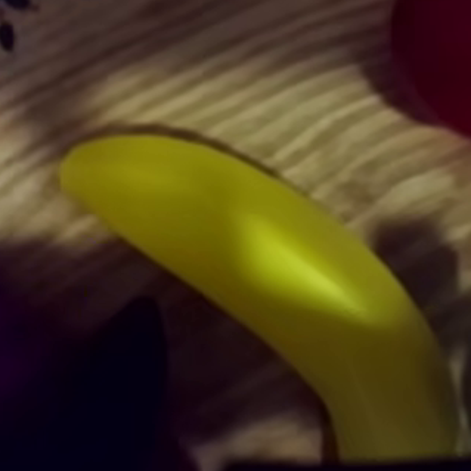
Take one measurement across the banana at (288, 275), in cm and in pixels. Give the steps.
Physical size: about 3.1 cm
Endpoints: (243, 324), (339, 223)
Size in the image = sqrt((339 - 243)^2 + (324 - 223)^2) = 139 px
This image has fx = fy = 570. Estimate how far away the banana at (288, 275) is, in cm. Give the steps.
Distance from the camera = focal length * physical size / size in the image = 570 * 3.1 / 139 = 12.7 cm
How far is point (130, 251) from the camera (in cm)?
14.8
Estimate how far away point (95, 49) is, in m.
0.135
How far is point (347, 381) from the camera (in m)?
0.125
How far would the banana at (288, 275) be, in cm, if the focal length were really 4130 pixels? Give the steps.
Distance from the camera = focal length * physical size / size in the image = 4130 * 3.1 / 139 = 92.1 cm
